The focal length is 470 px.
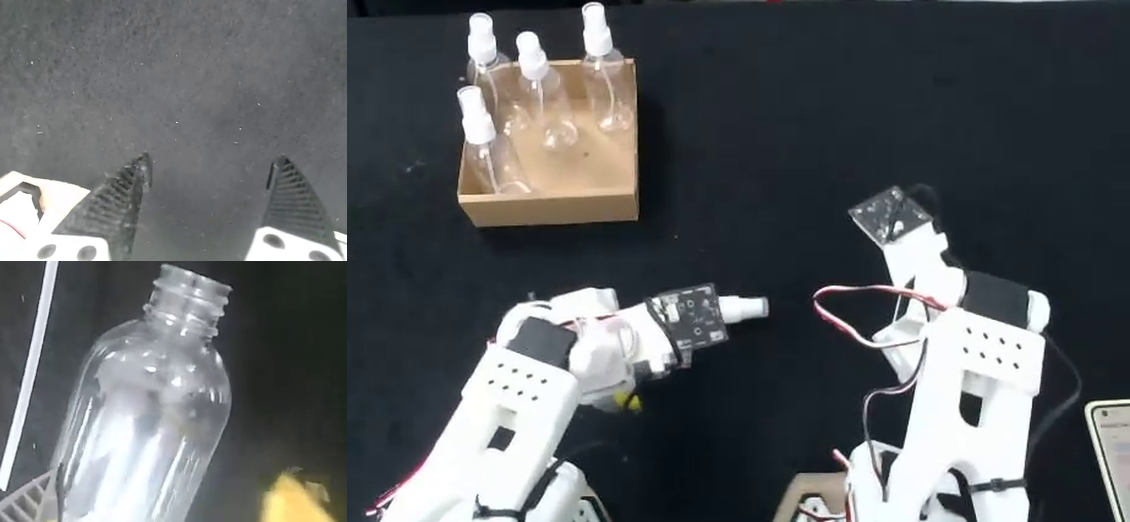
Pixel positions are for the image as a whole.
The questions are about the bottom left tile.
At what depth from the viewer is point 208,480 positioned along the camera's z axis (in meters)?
0.159

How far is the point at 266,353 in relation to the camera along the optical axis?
149 millimetres

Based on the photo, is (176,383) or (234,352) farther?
(234,352)

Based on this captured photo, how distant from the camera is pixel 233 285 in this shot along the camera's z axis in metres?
0.147

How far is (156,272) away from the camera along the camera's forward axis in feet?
0.492

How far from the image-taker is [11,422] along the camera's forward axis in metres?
0.168

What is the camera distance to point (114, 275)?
152 mm

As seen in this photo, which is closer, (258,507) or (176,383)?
(176,383)

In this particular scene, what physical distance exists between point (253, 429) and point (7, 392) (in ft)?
0.288

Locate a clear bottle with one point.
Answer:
(140,437)

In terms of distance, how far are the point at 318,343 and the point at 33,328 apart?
0.304 ft

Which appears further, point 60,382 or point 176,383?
point 60,382

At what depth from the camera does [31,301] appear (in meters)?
0.159

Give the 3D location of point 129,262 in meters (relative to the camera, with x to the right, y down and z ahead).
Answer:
(-0.014, -0.041, 0.151)

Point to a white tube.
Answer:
[35,333]

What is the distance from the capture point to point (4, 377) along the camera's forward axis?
0.166 meters

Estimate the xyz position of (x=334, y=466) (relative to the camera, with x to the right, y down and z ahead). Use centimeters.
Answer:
(4.9, 2.3, 15.1)

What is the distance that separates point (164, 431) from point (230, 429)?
0.051m

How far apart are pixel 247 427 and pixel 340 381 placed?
0.097 ft
